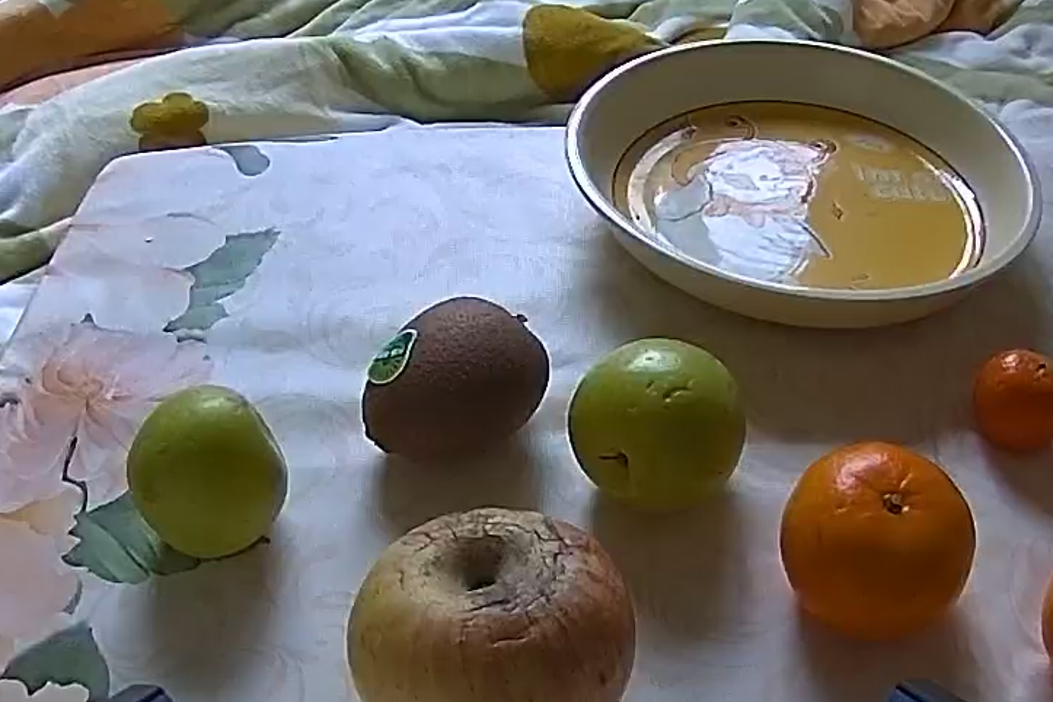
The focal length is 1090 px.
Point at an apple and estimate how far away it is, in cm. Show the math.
Pixel: (493, 622)
Edges: (347, 645), (634, 645)
Size in the image = 634 - 347 = 287 px
True size ≈ 6.9 cm
Distance from the camera = focal length × true size / size in the image = 1090 × 6.9 / 287 = 26.2 cm
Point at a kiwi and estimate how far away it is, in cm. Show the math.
Pixel: (459, 379)
Edges: (386, 452), (521, 317)
Size in the image = √((521 - 386)² + (452 - 317)²) = 191 px
True size ≈ 6.1 cm
Distance from the camera = focal length × true size / size in the image = 1090 × 6.1 / 191 = 34.8 cm
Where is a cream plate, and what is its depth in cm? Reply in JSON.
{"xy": [670, 83], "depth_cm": 47.8}
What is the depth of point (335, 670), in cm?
30.5
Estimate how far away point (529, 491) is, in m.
0.348
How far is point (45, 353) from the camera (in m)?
0.399
